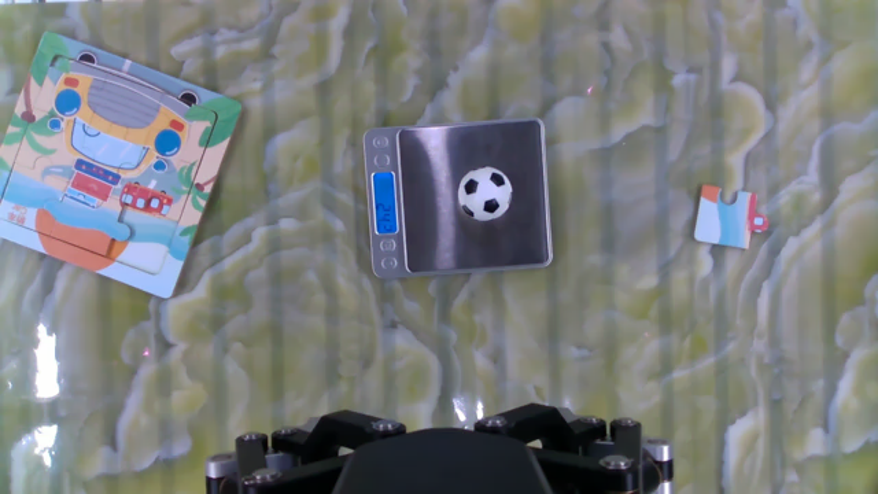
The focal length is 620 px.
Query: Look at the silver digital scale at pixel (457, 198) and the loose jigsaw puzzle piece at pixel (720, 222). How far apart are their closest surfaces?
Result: 10.8 cm
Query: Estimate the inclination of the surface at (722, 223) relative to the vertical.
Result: 90°
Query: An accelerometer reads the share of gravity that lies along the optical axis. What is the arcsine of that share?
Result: 89°
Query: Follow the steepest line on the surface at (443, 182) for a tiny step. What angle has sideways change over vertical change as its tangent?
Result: 89°
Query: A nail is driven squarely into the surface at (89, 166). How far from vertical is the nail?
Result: 0°
